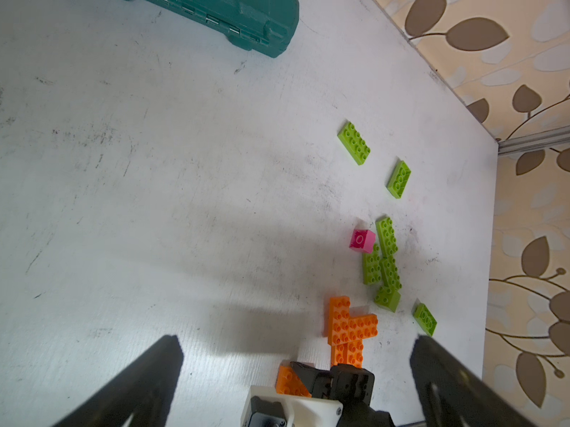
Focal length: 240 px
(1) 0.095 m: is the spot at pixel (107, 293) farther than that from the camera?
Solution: Yes.
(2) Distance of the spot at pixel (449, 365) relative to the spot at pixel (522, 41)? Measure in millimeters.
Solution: Around 692 mm.
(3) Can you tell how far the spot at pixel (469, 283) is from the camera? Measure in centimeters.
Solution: Around 57.9 cm.
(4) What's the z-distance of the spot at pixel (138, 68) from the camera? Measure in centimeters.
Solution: Around 25.5 cm.
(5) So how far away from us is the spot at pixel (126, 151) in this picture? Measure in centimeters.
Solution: Around 24.7 cm.
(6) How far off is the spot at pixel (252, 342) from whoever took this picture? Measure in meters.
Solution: Around 0.301 m.
